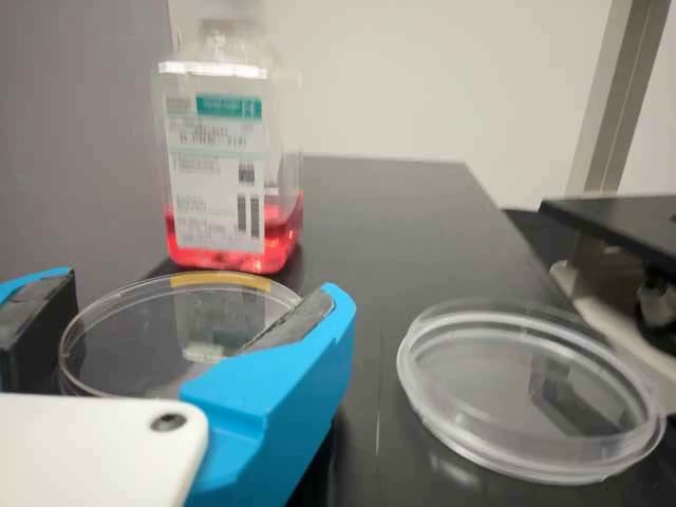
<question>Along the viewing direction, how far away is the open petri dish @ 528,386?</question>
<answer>0.188 m.</answer>
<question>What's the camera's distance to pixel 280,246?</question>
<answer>0.282 m.</answer>
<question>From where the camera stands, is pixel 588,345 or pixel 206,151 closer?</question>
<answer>Pixel 588,345.</answer>
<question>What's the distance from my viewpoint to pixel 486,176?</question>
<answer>1.041 m.</answer>
